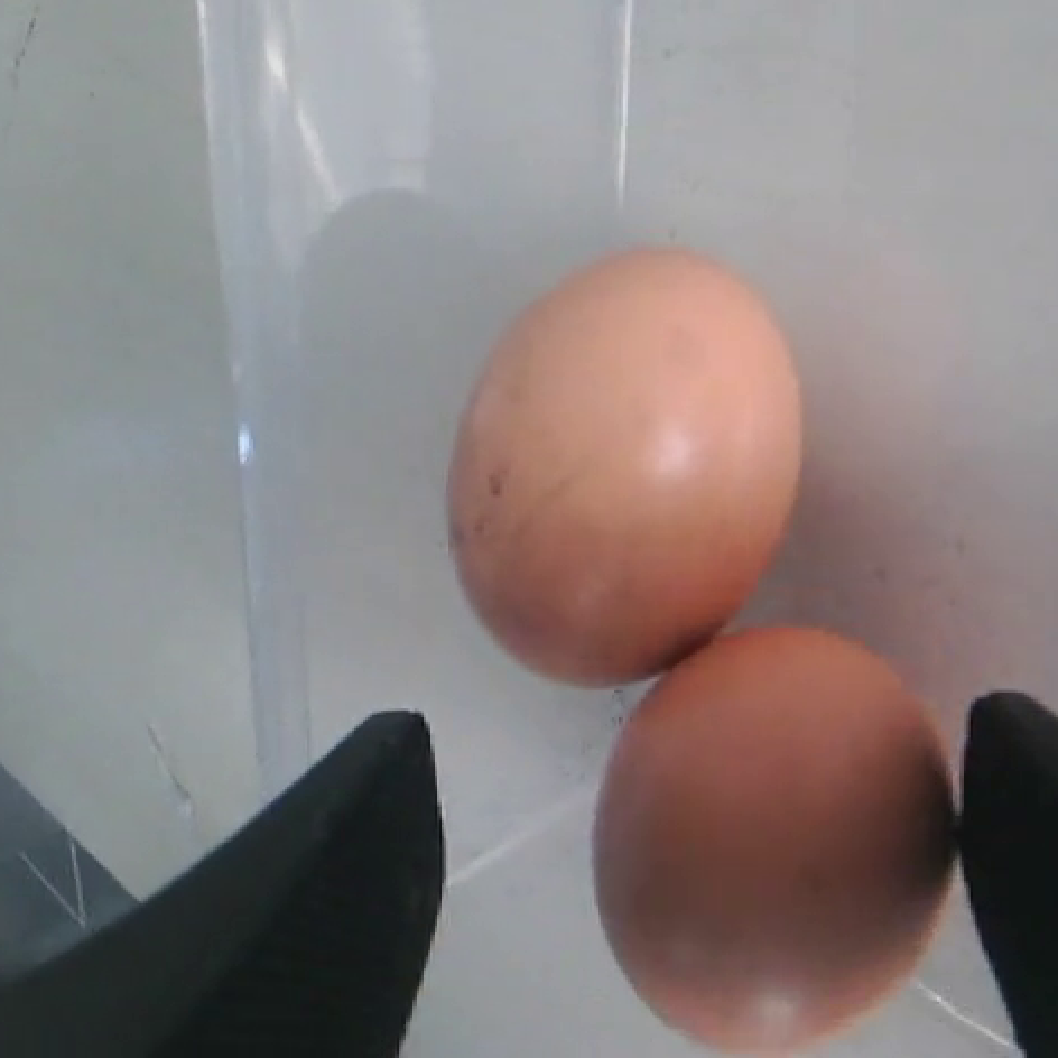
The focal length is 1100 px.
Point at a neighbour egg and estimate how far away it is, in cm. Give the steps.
Position in the image: (624, 467)
Opposite edges: (526, 664), (723, 269)
Size in pixels = sqrt((723 - 526)^2 + (664 - 269)^2) = 441 px
Physical size ≈ 5.2 cm
Depth = focal length * physical size / size in pixels = 1100 * 5.2 / 441 = 13.0 cm
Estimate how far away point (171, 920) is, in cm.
7.8
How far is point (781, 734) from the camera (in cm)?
11.3
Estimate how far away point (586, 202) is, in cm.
17.0
